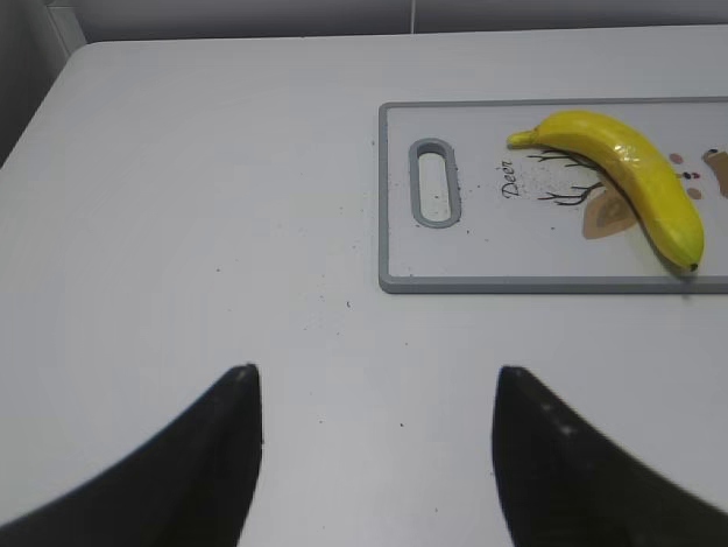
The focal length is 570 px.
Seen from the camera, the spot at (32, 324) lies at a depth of 41 cm.
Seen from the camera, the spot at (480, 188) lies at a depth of 48 cm.
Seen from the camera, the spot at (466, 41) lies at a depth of 63 cm.
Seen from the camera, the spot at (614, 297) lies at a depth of 41 cm.
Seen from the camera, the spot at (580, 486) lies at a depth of 9 cm.
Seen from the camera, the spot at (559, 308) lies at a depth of 41 cm.
